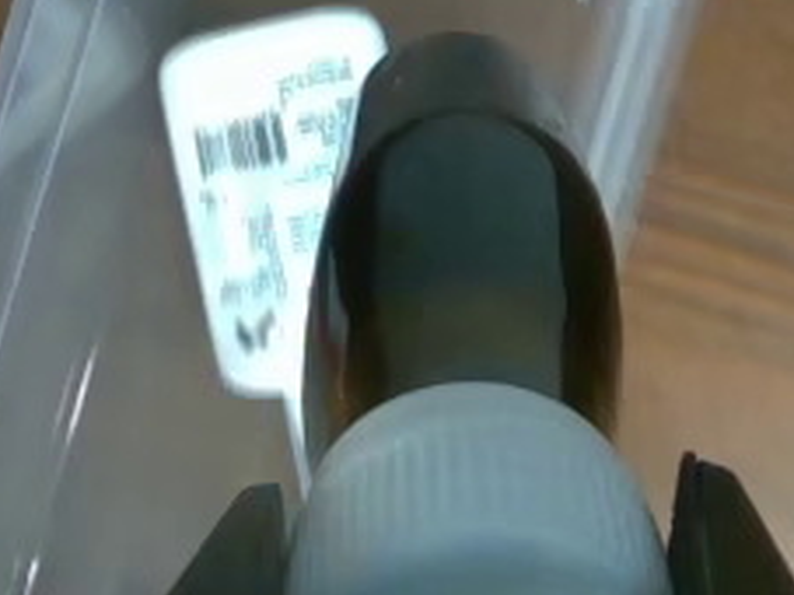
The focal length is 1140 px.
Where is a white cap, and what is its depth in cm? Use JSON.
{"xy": [480, 586], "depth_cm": 7.1}
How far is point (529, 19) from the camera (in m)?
0.326
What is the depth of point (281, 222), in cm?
29.6
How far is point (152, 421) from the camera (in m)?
0.335
